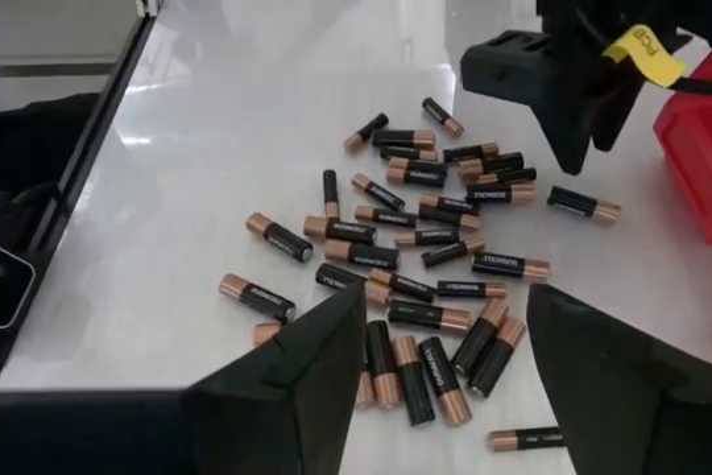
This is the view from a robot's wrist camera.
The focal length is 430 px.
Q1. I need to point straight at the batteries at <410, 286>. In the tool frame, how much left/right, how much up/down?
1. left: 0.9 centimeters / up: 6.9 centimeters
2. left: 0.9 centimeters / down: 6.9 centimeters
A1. 2.

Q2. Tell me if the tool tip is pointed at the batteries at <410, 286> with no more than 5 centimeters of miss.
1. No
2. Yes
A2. 1.

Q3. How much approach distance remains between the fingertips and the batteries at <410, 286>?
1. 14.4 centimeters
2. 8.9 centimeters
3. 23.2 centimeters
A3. 1.

